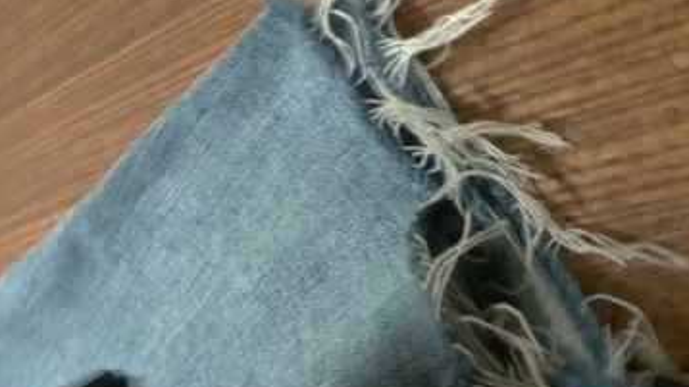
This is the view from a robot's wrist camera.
<question>I'd like the distance from the camera to the surface at (405, 208). Tell me briefly.</question>
<answer>Looks like 12.9 cm.</answer>
<question>Which is at less depth: the surface at (270, 368) or the surface at (81, 101)? Tell me briefly.</question>
<answer>The surface at (270, 368) sits closer.</answer>
<question>is the surface at (628, 70) more distant from the lens than the surface at (443, 39)</question>
<answer>no</answer>
<question>Tell me if the surface at (630, 52) is farther away than the surface at (133, 83).</question>
<answer>no</answer>
<question>distance the surface at (405, 208) and the surface at (81, 101)
Tell me briefly.</question>
<answer>My estimate is 13.1 cm.</answer>
<question>How far apart are the surface at (270, 368) and the surface at (630, 52) in real space, point to point? Tell me briefly.</question>
<answer>10.4 cm</answer>
